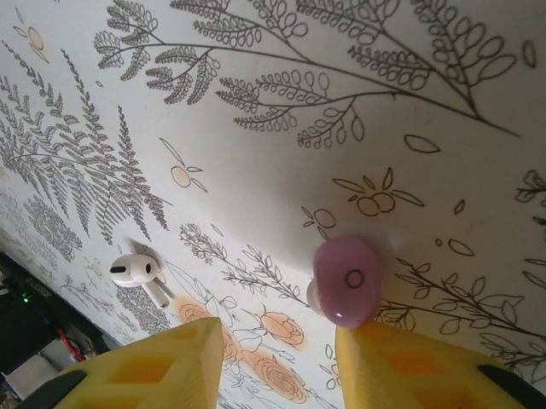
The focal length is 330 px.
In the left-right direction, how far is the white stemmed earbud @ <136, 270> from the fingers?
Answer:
left 63 millimeters
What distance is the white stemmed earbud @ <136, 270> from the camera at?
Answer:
about 149 millimeters
